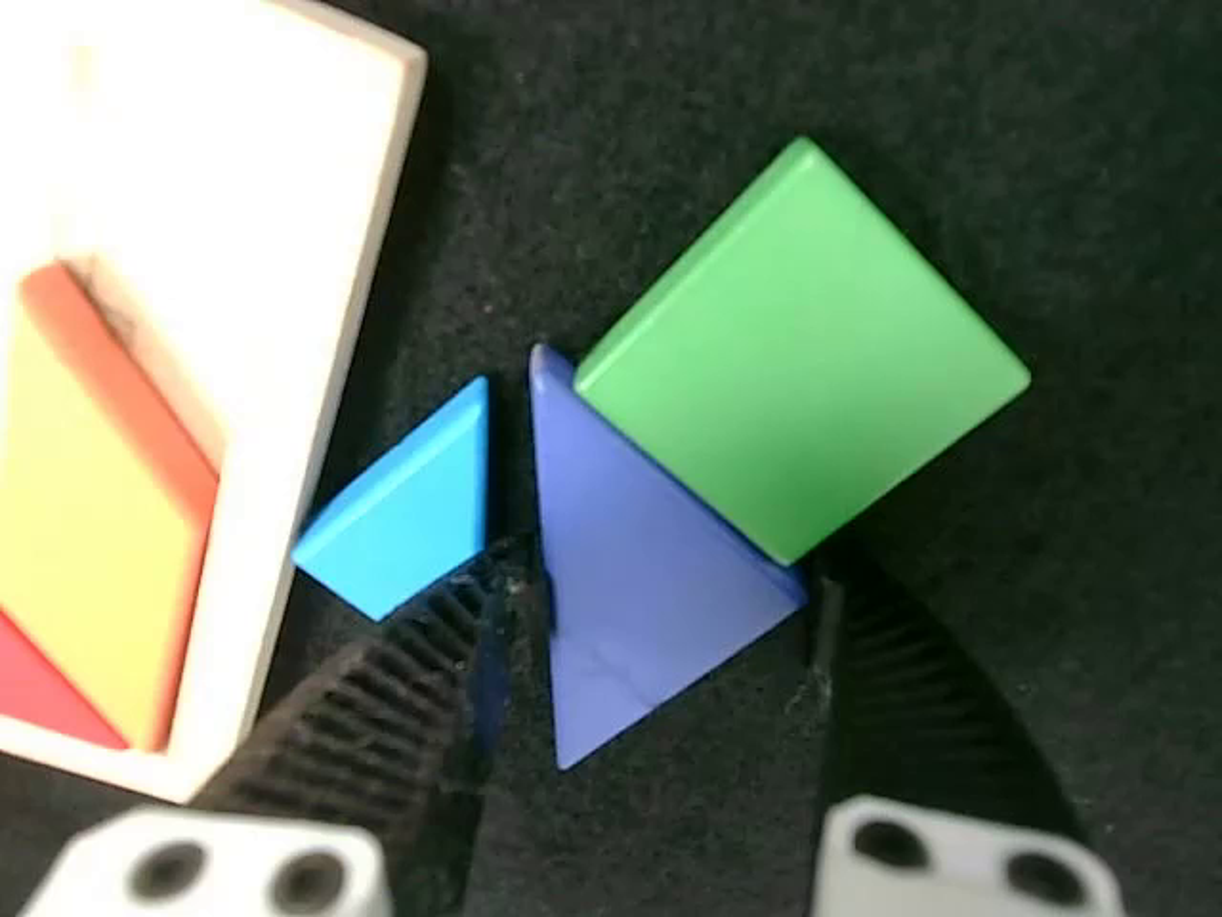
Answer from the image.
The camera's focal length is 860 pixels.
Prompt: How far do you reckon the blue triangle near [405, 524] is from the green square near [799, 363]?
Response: 52 mm

